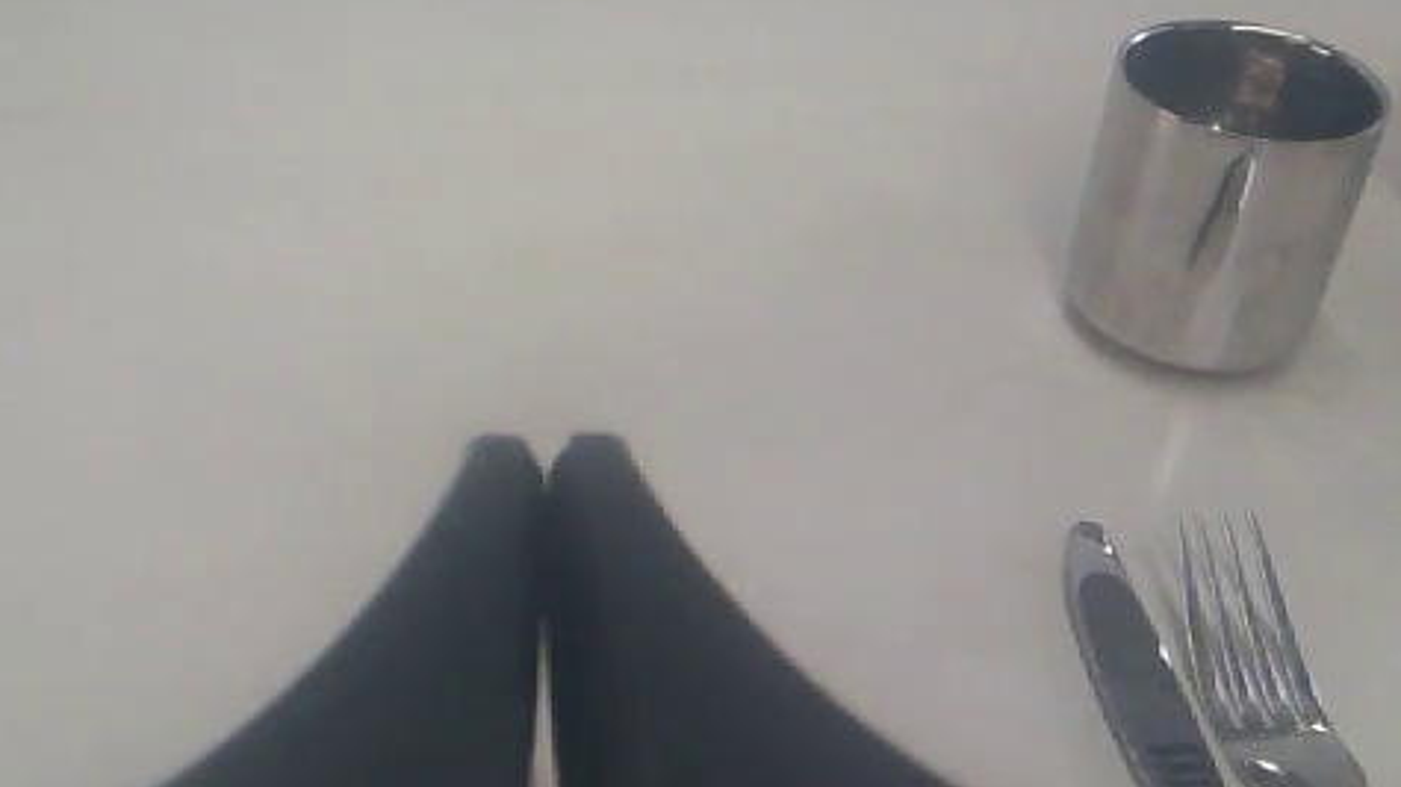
the cup seen at (1193, 234) measured length:
4.0 inches
d(the fork seen at (1278, 735), the cup seen at (1193, 234)):
5.0 inches
depth of the cup seen at (1193, 234):
15.0 inches
